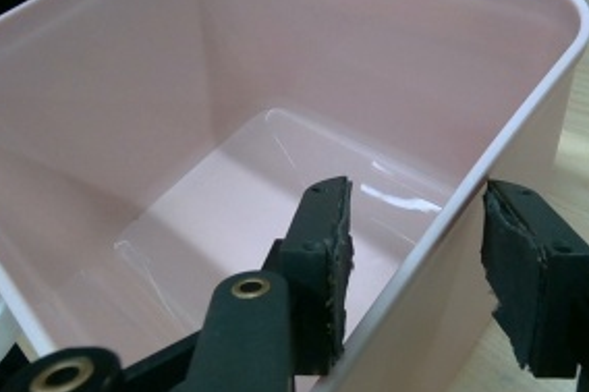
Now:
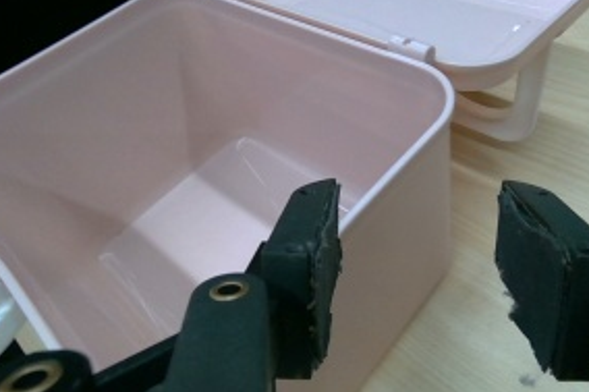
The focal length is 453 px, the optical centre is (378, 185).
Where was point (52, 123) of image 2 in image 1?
[54, 85]
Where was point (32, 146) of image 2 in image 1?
[30, 113]
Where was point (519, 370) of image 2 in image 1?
out of view
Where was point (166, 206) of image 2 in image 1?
[188, 187]
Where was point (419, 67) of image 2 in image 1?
out of view
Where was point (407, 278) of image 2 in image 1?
hidden
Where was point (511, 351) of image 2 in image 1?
out of view
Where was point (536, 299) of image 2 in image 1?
on the gripper
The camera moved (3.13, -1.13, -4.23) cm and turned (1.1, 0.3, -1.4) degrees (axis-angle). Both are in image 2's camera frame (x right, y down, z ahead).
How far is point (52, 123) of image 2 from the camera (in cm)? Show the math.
In image 1: (54, 85)
Lens distortion: small
Without the rotation = (54, 85) rotated by (-1.1, -0.3, 1.4) degrees = (54, 86)
Shift in y = 86 - 123 = -37 px
Pixels from centre = 86 - 185 = -99 px
Depth = (focal length × move down - pixels from centre × move ahead) / shift = (453 × (-1.13) - (-99) × (-4.23)) / (-37) = (-511.89 - 418.77) / (-37) = -930.66 / (-37) = 25.2 cm
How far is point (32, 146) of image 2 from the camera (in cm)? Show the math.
In image 1: (30, 113)
Lens distortion: small
Without the rotation = (30, 113) rotated by (-1.1, -0.3, 1.4) degrees = (29, 113)
Shift in y = 113 - 146 = -33 px
Pixels from centre = 113 - 185 = -72 px
Depth = (focal length × move down - pixels from centre × move ahead) / shift = (453 × (-1.13) - (-72) × (-4.23)) / (-33) = (-511.89 - 304.56) / (-33) = -816.45 / (-33) = 24.7 cm
